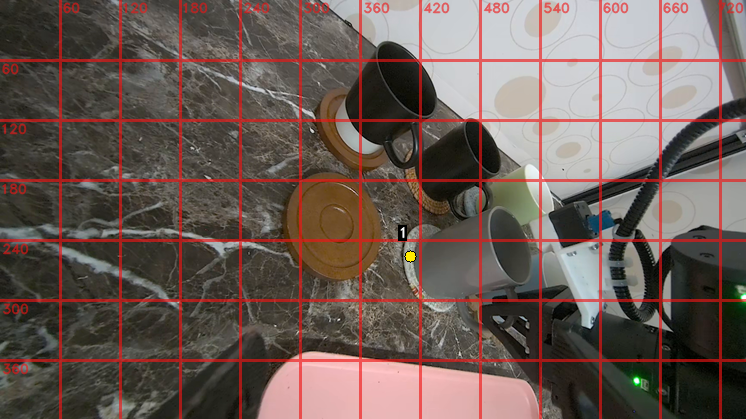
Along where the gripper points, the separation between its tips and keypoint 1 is 0.225 m.
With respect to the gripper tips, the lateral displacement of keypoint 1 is 0.005 m right.
